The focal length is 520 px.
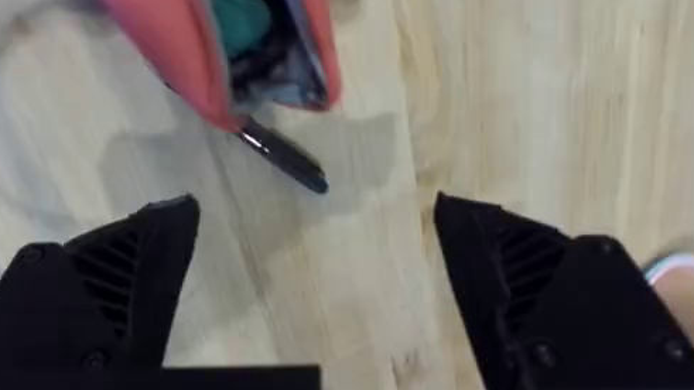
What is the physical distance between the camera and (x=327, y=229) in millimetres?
380

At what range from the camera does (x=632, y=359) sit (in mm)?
113

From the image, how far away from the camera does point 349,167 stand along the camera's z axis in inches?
14.33

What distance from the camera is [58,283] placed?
12.7cm

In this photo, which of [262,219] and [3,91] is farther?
[262,219]

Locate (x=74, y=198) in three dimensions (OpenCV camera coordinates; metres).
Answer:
(-0.169, 0.002, 0.311)

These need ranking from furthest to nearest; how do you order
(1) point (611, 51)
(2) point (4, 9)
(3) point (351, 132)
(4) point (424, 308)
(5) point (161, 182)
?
(4) point (424, 308), (1) point (611, 51), (3) point (351, 132), (5) point (161, 182), (2) point (4, 9)

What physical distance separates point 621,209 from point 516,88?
17.1cm

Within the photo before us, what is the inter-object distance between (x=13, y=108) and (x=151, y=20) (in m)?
0.126

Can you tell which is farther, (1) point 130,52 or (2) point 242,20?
(1) point 130,52

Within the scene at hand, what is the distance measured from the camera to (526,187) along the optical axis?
423mm

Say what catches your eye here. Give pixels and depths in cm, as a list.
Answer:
- black pen (277, 154): 33.5 cm

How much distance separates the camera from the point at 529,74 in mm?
380

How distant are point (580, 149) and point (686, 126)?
10.4cm

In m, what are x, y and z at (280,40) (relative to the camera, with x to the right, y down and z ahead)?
(-0.036, -0.084, 0.276)

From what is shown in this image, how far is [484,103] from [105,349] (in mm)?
322

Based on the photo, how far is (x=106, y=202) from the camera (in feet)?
1.046

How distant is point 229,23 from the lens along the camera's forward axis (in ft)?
0.855
